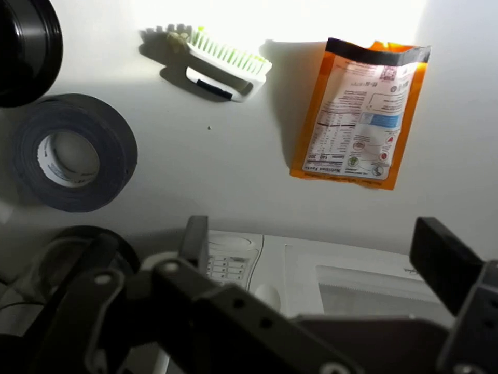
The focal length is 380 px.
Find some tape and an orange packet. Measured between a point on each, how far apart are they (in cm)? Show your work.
Tape: pixel (74, 190), depth ≈ 50.9 cm
Orange packet: pixel (353, 136), depth ≈ 48.0 cm
Offset in the image plane ≈ 37.0 cm
Depth offset = 50.9 - 48.0 = 2.9 cm
Distance = √(offset in the image plane² + depth offset²) = √(37.0² + 2.9²) = 37.1 cm
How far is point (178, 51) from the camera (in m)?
0.471
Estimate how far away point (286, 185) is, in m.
0.541
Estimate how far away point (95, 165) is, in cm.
54.2
